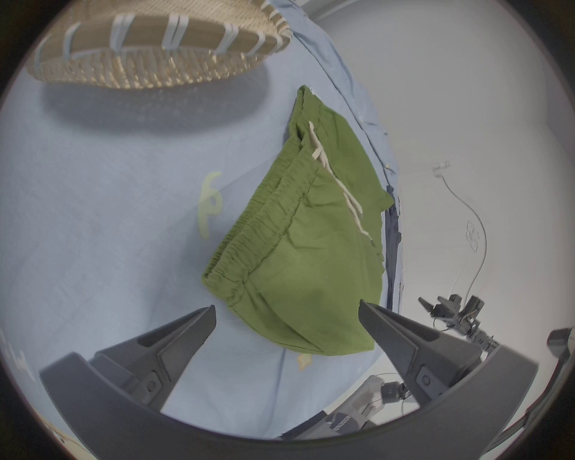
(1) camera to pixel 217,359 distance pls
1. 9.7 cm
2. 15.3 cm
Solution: 1. 9.7 cm
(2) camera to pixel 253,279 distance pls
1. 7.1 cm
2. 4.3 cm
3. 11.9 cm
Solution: 3. 11.9 cm
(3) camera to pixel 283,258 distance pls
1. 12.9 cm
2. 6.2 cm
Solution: 1. 12.9 cm
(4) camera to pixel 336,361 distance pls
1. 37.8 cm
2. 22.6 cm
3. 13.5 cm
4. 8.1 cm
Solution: 2. 22.6 cm
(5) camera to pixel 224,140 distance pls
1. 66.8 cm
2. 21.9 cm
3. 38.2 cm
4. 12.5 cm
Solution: 4. 12.5 cm
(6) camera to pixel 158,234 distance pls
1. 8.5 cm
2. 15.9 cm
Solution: 1. 8.5 cm
